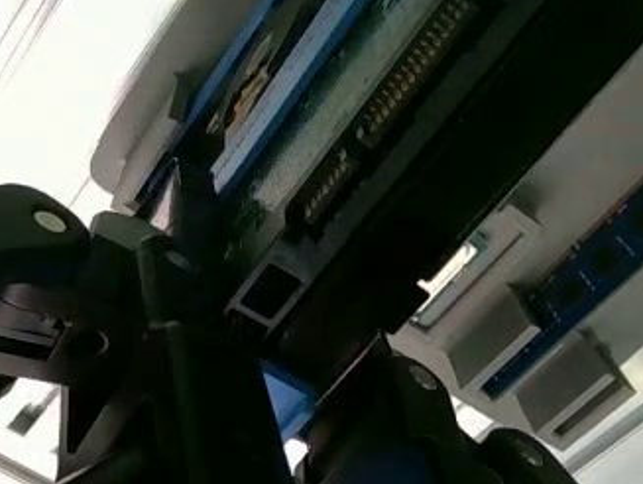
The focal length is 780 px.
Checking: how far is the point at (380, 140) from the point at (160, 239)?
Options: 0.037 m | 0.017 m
0.037 m
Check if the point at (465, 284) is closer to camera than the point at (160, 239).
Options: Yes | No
No
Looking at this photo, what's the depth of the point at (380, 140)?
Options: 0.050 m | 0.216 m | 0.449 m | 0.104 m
0.104 m
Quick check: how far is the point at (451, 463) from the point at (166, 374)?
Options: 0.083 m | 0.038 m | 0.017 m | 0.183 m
0.038 m
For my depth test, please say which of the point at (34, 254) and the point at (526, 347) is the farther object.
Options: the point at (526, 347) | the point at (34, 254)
the point at (526, 347)
